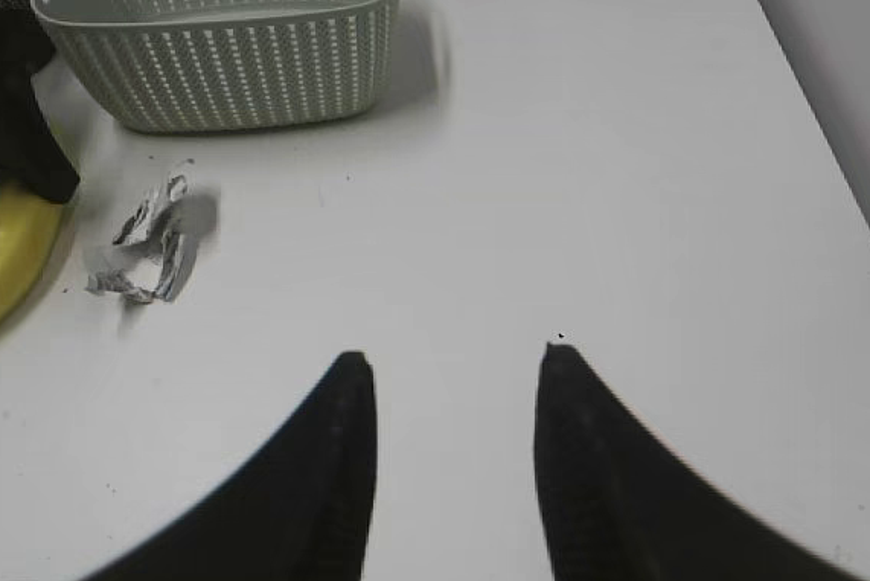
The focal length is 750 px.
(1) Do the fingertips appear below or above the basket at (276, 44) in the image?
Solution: The fingertips appear below the basket at (276, 44) in the image.
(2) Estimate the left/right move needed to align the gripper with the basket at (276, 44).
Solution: About 9.5 cm left.
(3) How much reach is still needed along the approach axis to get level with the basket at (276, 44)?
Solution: Close to 32.6 cm.
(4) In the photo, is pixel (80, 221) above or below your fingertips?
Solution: In the photo, pixel (80, 221) is above the fingertips.
